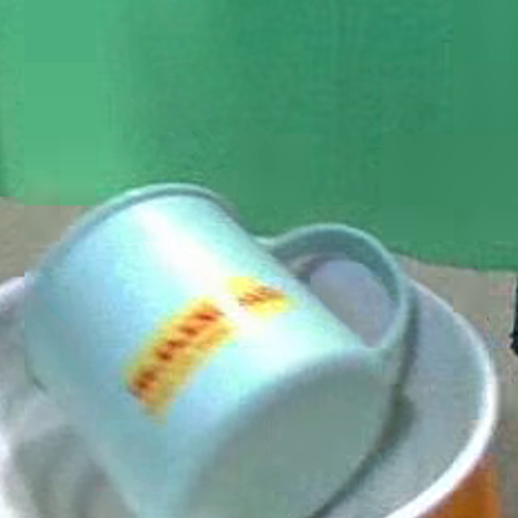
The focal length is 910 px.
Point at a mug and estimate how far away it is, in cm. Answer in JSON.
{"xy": [215, 387], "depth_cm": 21.4}
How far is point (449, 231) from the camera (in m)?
0.43
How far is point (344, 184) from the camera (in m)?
0.45
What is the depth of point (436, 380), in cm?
26.5
